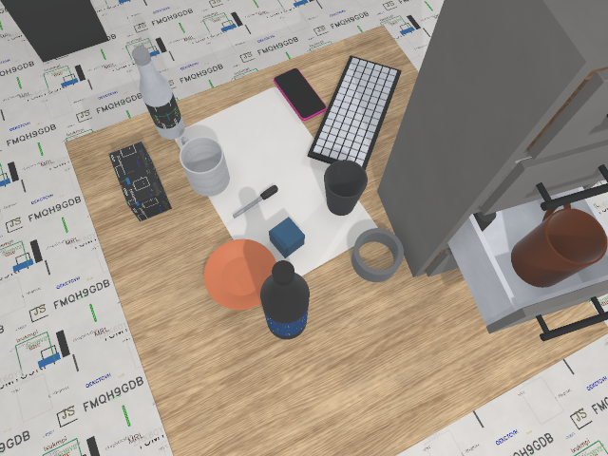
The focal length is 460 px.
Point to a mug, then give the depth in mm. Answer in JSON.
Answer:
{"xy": [203, 161], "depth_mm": 1001}

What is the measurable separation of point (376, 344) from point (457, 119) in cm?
45.5

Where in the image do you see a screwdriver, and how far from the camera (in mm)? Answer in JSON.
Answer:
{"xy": [262, 197], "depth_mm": 966}

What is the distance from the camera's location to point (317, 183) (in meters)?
1.00

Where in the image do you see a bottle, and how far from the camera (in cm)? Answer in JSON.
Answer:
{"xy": [158, 96], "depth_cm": 90.4}

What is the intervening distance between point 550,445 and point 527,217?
39.16 inches

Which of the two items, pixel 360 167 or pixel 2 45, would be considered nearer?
pixel 360 167

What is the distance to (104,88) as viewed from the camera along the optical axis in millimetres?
1913

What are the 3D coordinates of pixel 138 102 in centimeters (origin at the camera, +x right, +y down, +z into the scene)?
(-67.8, -51.5, 189.0)

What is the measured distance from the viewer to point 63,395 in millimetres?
1446

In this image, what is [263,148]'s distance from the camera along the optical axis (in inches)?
40.50

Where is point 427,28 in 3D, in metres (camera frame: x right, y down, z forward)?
(0.553, -0.894, 2.075)

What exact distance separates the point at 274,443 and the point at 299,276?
1.024 feet

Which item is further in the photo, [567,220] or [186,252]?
[186,252]

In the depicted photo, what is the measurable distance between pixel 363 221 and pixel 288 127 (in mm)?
282

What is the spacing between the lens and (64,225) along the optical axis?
167.1 cm

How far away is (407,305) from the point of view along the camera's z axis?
89.6 cm

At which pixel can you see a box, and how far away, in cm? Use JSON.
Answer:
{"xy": [140, 181], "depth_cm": 90.5}

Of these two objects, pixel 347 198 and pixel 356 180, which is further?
pixel 356 180

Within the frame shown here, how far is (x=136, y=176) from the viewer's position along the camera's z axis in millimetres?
909

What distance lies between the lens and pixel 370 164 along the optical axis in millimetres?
1018
